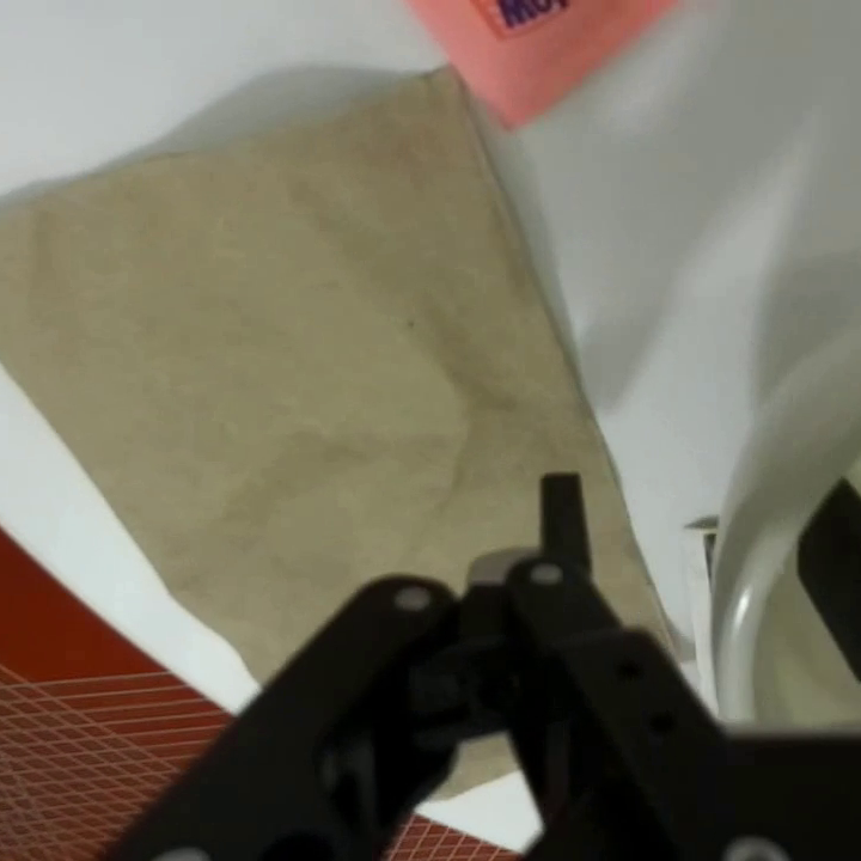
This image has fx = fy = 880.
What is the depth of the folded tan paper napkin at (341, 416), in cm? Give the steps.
Real size ≈ 10.2 cm
Opposite edges: (112, 505), (559, 332)
Size in pixels = √((559 − 112)² + (505 − 332)²) = 479 px
Depth = focal length × real size / size in pixels = 880 × 10.2 / 479 = 18.7 cm
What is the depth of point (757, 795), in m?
0.076
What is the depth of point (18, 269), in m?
0.158
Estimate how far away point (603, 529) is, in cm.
20.2
